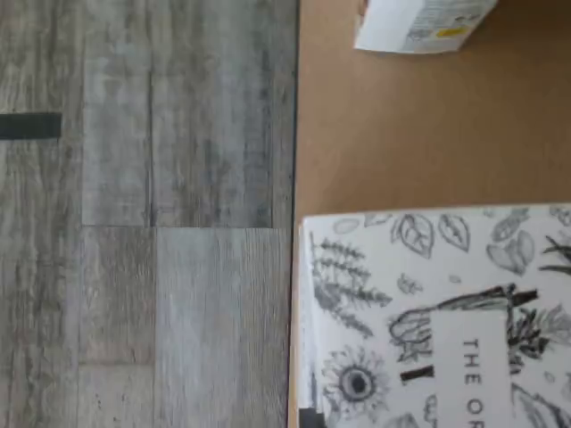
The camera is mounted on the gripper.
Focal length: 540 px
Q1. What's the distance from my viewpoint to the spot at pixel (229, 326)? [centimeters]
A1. The distance from the camera to the spot at pixel (229, 326) is 38.0 centimeters.

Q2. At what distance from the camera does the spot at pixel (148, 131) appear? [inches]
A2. The camera is separated from the spot at pixel (148, 131) by 15.1 inches.

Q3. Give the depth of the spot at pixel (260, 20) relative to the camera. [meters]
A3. The spot at pixel (260, 20) sits 0.386 meters from the camera.

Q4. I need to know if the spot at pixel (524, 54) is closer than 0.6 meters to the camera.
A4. Yes

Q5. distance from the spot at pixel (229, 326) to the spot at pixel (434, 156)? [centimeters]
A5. A string stretched from the spot at pixel (229, 326) to the spot at pixel (434, 156) would measure 18.3 centimeters.

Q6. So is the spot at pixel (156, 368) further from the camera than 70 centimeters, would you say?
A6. No

